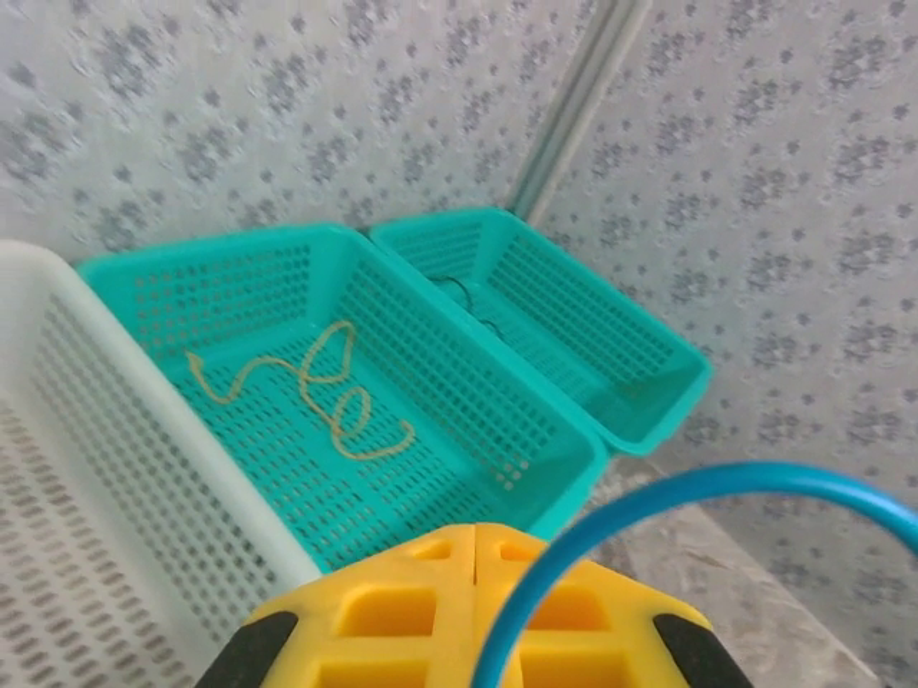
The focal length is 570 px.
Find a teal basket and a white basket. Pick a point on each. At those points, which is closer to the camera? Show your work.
Teal basket: at (636, 376), depth ≈ 68.7 cm
White basket: at (141, 545), depth ≈ 34.2 cm
Depths: 34.2 < 68.7
Closer to the camera: white basket
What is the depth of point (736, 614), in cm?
51.7
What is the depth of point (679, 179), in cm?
63.9
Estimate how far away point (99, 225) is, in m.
0.43
